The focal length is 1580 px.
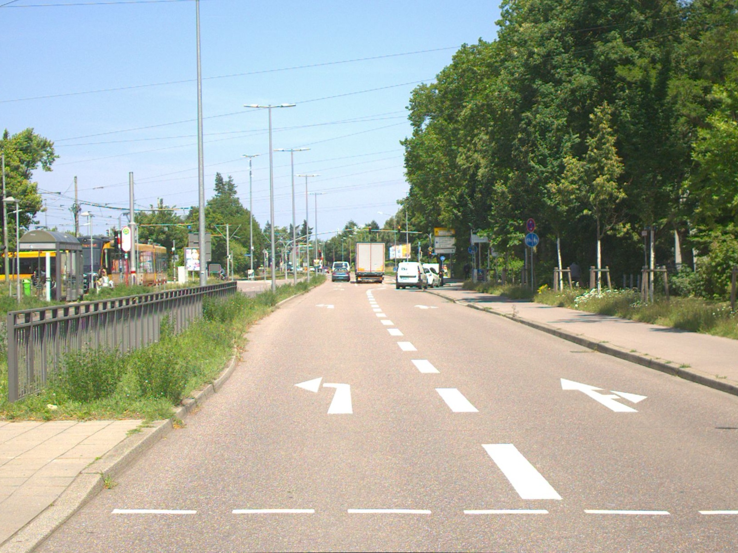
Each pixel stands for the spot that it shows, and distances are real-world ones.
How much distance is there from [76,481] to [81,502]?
24.4 inches

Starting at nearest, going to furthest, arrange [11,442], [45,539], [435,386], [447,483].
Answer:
[45,539]
[447,483]
[11,442]
[435,386]

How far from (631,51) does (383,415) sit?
143 feet

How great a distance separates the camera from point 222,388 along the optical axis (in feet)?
59.1

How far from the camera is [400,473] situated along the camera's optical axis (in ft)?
37.4

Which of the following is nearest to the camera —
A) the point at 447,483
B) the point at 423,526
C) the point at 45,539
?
the point at 45,539

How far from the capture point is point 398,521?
365 inches

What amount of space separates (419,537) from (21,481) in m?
2.94

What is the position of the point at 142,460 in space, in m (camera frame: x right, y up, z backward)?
(-1.68, -1.36, -11.76)

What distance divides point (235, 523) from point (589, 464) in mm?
3718

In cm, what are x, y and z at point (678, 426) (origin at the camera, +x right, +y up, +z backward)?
(291, -141, -1489)

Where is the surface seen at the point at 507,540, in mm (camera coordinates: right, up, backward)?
(769, -1456, -8790)

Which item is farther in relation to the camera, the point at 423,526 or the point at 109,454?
the point at 109,454

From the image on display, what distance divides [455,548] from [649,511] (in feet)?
5.79

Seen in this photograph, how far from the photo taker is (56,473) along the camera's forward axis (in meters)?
10.7

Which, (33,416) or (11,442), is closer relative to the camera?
(11,442)

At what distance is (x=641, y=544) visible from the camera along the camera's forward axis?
8698mm

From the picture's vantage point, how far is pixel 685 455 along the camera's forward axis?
1251 cm

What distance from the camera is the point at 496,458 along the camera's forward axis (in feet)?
40.4

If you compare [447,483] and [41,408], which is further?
[41,408]

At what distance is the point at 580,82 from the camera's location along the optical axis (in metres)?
58.4

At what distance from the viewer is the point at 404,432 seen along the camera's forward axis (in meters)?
14.2

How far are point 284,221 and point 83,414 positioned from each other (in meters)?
56.3
